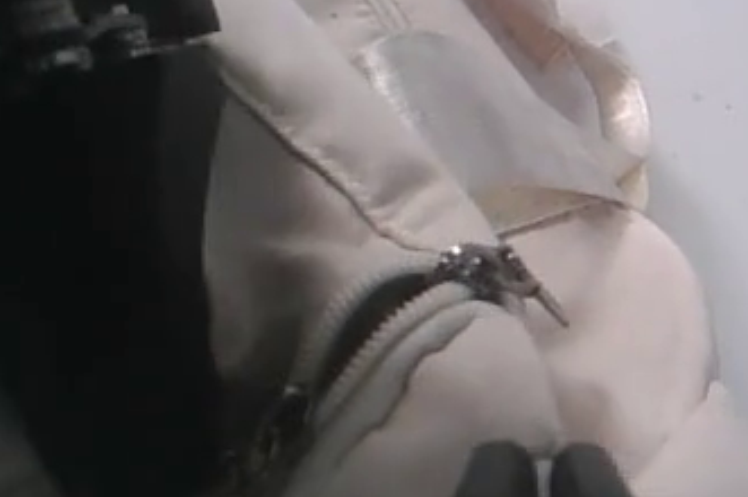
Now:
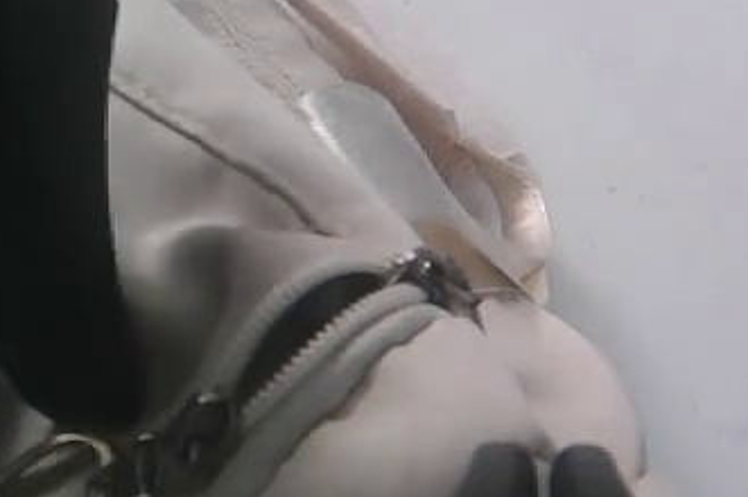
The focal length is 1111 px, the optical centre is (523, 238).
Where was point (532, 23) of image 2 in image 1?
out of view
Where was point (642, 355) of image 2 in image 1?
[722, 271]
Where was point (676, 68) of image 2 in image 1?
out of view
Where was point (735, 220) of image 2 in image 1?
out of view
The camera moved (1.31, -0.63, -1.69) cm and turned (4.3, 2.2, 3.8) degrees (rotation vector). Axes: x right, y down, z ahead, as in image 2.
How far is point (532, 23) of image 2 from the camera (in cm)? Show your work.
In image 1: out of view, so can't triangulate
Depth ≈ 50.7 cm
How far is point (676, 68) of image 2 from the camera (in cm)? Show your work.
In image 1: out of view, so can't triangulate
Depth ≈ 51.6 cm
